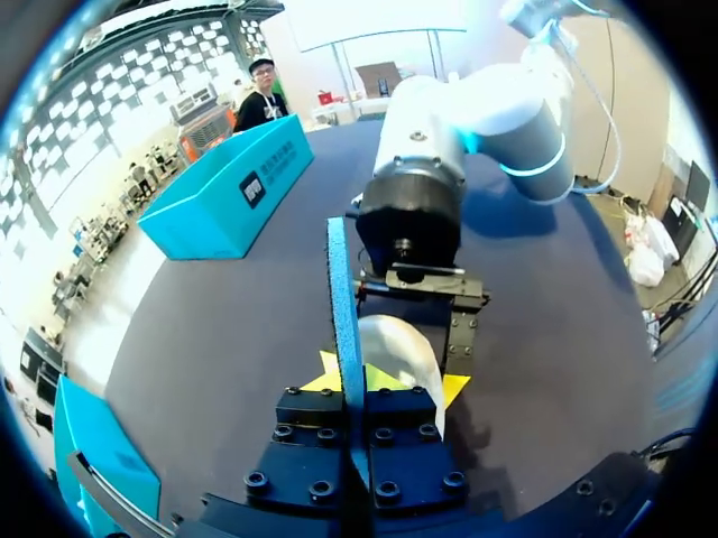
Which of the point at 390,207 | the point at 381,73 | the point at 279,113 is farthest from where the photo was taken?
the point at 279,113

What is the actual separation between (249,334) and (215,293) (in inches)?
4.87

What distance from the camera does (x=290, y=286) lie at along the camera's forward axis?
1.019 ft

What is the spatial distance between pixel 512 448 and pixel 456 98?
344 millimetres

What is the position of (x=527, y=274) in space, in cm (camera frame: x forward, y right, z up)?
(23.5, 20.7, 0.1)

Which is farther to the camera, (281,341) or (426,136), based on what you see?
(281,341)

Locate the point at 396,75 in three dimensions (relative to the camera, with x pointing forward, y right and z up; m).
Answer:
(1.061, 0.242, 1.224)

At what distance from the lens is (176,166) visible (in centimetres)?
462.3

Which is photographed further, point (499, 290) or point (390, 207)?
point (499, 290)

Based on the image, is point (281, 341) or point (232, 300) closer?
point (281, 341)

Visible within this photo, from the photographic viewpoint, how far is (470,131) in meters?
0.19

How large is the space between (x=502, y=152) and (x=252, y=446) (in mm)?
403

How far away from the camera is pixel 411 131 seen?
0.19m

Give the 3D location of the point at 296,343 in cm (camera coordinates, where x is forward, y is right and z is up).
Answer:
(25.4, -6.8, -7.8)

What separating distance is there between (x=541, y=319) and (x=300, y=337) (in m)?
0.27

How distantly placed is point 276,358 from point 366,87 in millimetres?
1669

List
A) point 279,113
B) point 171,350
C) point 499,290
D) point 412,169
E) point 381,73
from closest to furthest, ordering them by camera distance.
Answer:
point 412,169 → point 499,290 → point 171,350 → point 381,73 → point 279,113

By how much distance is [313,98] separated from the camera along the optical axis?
1665mm

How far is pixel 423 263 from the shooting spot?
0.17 metres

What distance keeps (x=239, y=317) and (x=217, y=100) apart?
3179 mm

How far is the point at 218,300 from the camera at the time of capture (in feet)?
1.07

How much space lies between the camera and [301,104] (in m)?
1.74

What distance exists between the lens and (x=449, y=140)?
18.9 centimetres
